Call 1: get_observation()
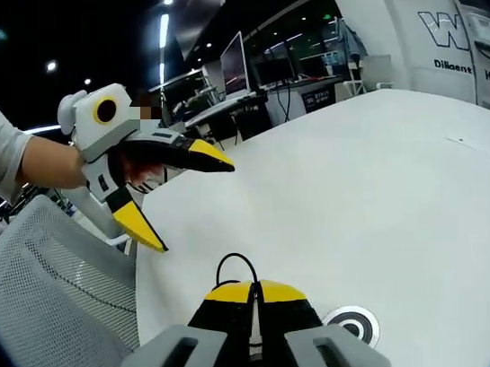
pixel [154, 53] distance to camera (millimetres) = 2991
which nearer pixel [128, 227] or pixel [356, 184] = pixel [128, 227]
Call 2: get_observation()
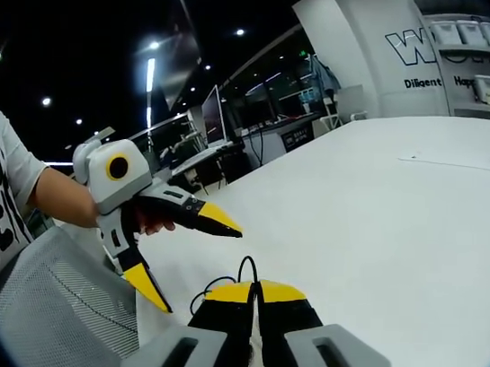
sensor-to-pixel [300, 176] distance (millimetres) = 461
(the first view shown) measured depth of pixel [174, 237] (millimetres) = 256
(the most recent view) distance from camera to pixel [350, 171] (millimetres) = 374
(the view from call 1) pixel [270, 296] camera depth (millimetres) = 80
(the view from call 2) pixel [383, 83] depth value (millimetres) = 1574
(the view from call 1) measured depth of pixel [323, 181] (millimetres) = 245
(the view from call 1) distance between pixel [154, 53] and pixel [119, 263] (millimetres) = 4369
